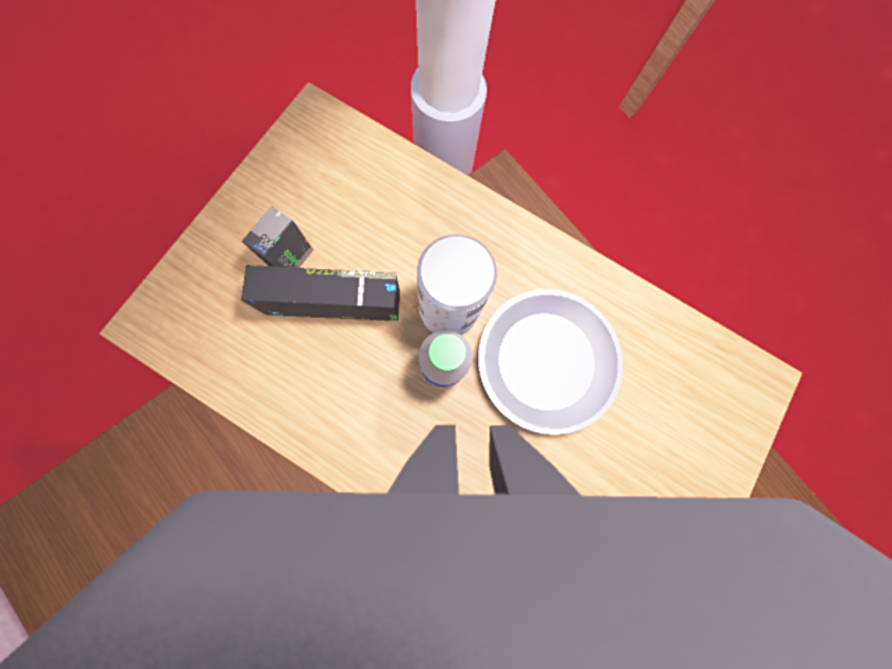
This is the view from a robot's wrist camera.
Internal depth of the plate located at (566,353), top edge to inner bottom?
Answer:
About 0.6 in.
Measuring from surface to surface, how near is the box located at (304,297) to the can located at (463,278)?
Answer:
About 0.9 in.
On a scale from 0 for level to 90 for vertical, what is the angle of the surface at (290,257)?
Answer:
About 90 deg.
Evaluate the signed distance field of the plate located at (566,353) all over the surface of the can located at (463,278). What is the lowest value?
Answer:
About 0.5 in.
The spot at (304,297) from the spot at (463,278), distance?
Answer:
About 6.2 in.
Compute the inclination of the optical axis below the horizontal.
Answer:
About 79 deg.
